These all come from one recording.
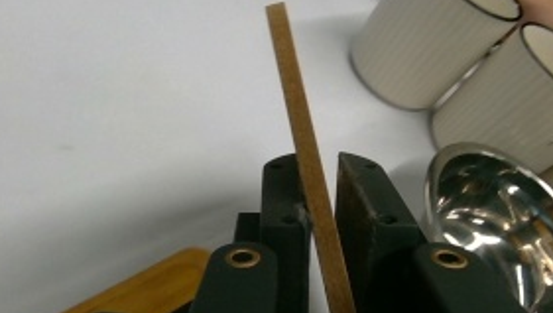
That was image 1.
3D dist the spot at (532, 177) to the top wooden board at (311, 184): 24.2 cm.
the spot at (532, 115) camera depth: 26.7 cm.
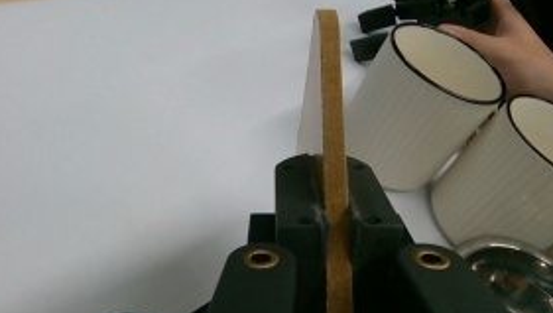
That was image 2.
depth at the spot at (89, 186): 24.8 cm.
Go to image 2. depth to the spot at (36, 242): 21.6 cm.
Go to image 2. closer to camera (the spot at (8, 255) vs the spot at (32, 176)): The spot at (8, 255).
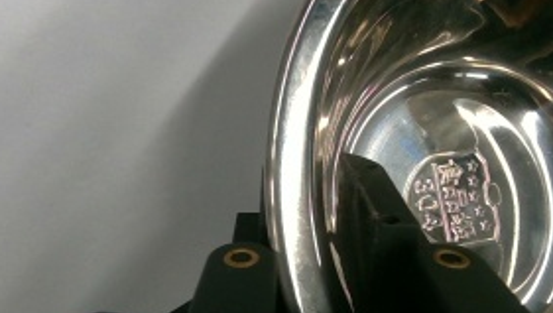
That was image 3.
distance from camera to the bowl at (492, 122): 12.3 cm.
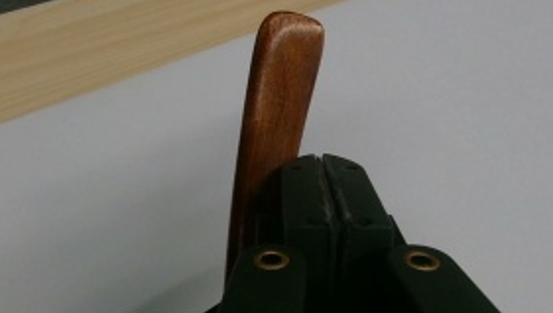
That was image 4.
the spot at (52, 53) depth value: 22.9 cm.
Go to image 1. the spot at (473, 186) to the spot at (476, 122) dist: 4.8 cm.
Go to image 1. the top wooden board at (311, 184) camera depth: 8.4 cm.
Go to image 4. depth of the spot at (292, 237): 7.9 cm.
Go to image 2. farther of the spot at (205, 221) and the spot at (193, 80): The spot at (193, 80).
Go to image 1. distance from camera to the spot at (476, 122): 29.5 cm.
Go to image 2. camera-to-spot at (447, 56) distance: 32.5 cm.
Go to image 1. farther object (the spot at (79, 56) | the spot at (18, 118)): The spot at (79, 56).
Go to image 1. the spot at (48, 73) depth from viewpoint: 22.4 cm.
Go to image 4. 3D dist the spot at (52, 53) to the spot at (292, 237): 20.7 cm.
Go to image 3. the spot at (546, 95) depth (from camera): 12.2 cm.
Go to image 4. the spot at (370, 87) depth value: 21.6 cm.
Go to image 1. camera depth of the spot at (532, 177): 26.9 cm.
